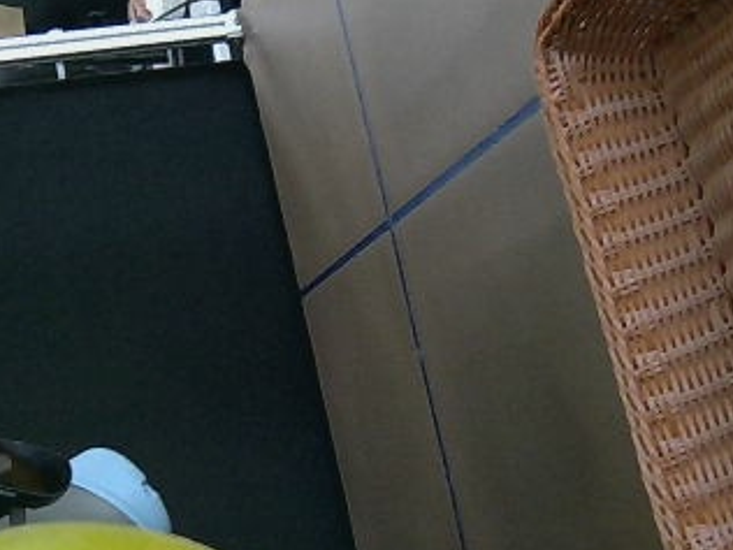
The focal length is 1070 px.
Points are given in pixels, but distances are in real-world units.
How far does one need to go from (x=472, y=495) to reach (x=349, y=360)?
1.112 feet

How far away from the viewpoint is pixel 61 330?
1.38 meters

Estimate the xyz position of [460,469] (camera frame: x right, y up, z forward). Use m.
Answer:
(0.088, -0.184, 1.013)

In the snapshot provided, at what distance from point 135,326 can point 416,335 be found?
49.0cm

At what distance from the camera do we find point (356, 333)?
1.25 metres

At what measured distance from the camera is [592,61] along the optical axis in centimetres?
61.5

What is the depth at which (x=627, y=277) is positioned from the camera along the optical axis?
59.6 cm

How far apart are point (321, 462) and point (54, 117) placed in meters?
0.59

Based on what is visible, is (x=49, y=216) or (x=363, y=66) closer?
(x=363, y=66)

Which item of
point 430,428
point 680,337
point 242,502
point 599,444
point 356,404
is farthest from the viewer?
point 242,502

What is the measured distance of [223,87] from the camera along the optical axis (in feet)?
4.93

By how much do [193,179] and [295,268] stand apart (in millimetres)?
185

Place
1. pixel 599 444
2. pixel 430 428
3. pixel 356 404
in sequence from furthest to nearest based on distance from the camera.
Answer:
1. pixel 356 404
2. pixel 430 428
3. pixel 599 444

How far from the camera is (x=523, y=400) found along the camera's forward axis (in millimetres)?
865

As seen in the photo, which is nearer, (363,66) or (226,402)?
(363,66)

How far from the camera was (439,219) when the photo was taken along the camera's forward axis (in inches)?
37.89

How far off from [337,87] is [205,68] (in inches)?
15.62

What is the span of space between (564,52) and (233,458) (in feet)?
3.00

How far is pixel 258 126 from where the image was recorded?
4.934ft

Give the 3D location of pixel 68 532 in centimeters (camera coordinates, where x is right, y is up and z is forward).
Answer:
(-3.8, -3.3, 13.3)

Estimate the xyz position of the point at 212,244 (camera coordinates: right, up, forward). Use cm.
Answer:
(-21.0, 4.1, 145.3)

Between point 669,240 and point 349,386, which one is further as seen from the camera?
point 349,386

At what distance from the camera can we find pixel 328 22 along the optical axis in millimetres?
1163
